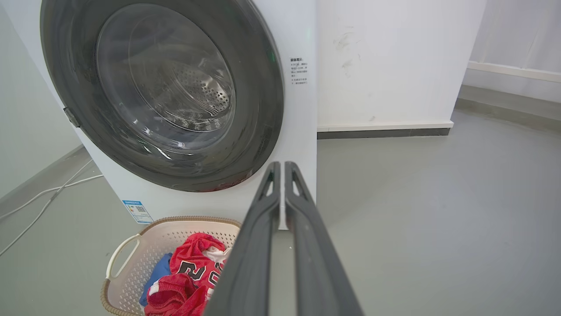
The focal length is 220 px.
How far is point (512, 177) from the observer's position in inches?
30.82

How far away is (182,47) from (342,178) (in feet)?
2.351

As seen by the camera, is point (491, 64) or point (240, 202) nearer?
point (240, 202)

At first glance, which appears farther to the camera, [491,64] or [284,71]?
[491,64]

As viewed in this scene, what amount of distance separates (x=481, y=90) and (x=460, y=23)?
80.8 centimetres

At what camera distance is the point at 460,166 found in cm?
86.4

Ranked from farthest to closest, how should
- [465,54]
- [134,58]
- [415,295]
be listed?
1. [465,54]
2. [415,295]
3. [134,58]

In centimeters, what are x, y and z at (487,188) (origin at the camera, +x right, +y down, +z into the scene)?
(76.5, 11.8, 75.7)

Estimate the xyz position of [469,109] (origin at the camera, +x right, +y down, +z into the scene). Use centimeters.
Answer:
(116.4, -28.3, 127.0)

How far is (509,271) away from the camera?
52.1 cm

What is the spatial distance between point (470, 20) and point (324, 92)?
622mm

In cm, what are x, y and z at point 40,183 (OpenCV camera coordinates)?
(-117.4, 13.5, 102.3)

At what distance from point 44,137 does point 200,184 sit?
1116mm

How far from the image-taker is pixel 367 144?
1.074m

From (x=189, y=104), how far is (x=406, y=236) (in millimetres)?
716

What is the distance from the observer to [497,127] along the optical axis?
1072mm

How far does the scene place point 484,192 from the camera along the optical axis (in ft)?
2.437

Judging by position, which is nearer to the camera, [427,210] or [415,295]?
[415,295]

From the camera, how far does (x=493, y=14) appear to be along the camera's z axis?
3.746 feet

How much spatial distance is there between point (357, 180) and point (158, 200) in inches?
28.25

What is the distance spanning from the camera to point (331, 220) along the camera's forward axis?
72.0 cm

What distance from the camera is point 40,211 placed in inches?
35.36

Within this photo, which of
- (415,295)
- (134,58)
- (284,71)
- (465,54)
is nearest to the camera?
(284,71)
